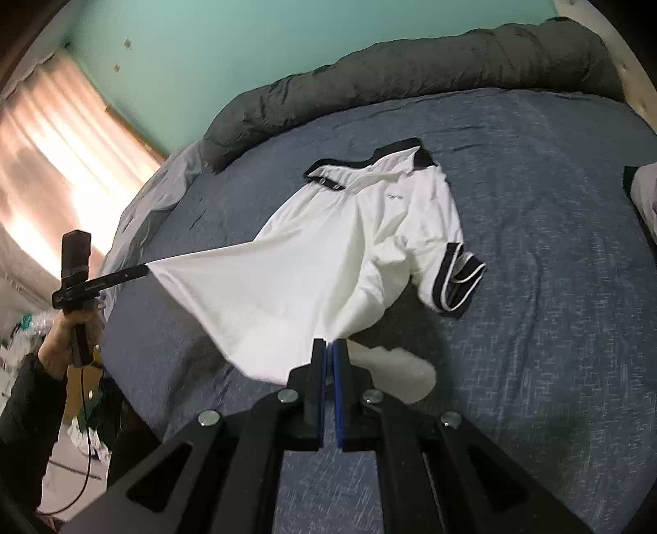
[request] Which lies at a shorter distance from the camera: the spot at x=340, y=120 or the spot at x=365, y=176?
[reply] The spot at x=365, y=176.
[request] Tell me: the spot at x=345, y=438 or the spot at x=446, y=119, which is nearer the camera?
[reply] The spot at x=345, y=438.
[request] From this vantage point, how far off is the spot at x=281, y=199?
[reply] Approximately 59.3 cm.
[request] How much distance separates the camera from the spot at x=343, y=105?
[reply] Approximately 72.8 cm.
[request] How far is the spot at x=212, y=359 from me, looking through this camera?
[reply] Approximately 41.7 cm.
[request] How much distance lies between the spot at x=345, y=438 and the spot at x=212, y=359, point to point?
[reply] Approximately 42.3 cm.
